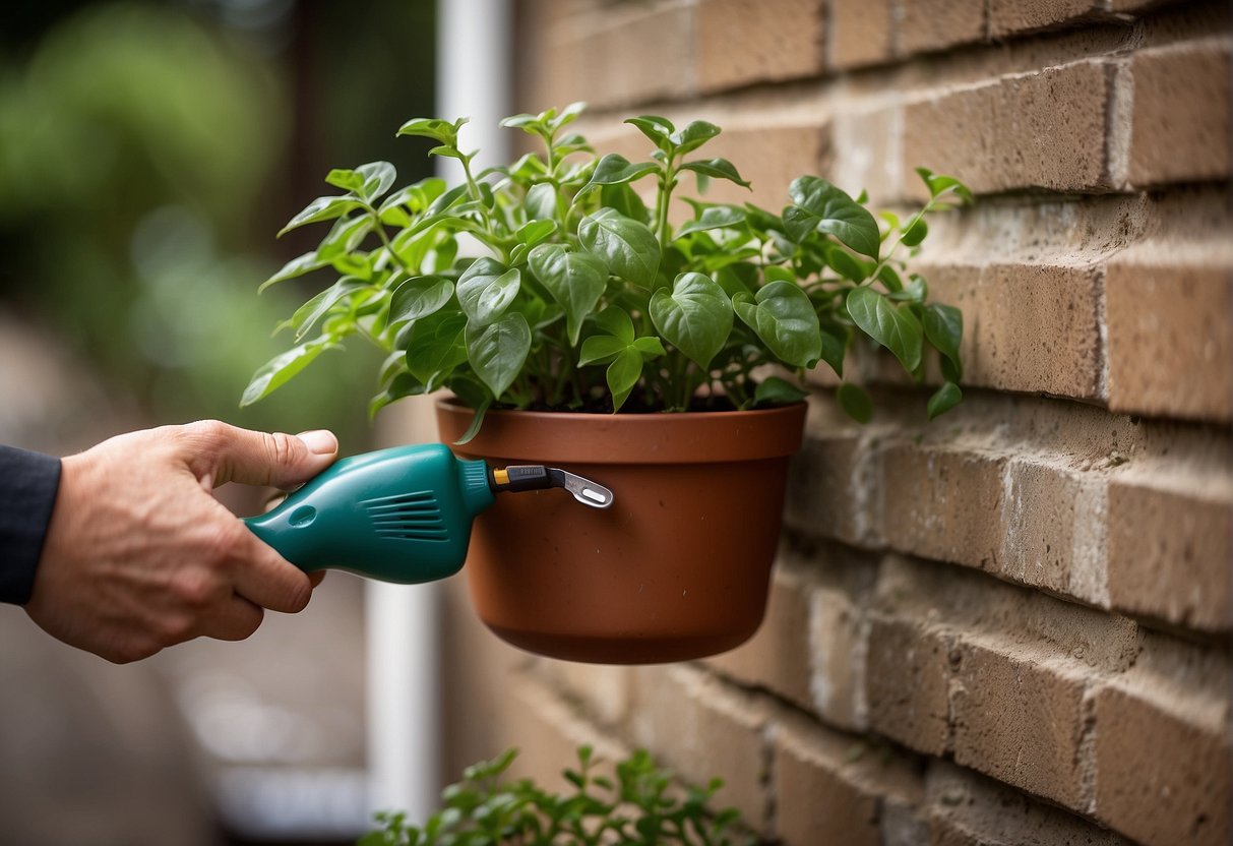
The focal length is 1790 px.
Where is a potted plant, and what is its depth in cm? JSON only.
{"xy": [618, 360], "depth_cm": 79.1}
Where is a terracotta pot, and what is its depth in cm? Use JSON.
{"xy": [636, 543], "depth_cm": 82.5}
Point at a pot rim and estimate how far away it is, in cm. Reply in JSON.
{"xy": [628, 434], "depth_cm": 81.0}
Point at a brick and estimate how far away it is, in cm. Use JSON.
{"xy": [1016, 131], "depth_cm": 84.5}
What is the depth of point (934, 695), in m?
0.895
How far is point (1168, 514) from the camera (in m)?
0.753
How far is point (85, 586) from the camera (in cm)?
76.8
